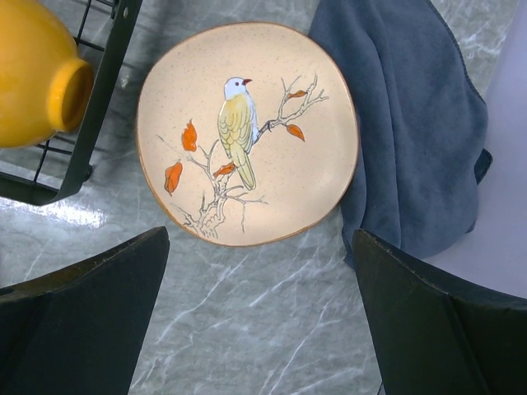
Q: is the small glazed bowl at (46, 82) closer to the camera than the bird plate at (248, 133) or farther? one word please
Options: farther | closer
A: closer
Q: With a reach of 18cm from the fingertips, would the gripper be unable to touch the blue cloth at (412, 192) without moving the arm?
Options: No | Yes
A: Yes
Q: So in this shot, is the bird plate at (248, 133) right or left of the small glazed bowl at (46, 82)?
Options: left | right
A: right
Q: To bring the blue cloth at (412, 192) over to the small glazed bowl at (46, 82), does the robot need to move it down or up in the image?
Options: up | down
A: up
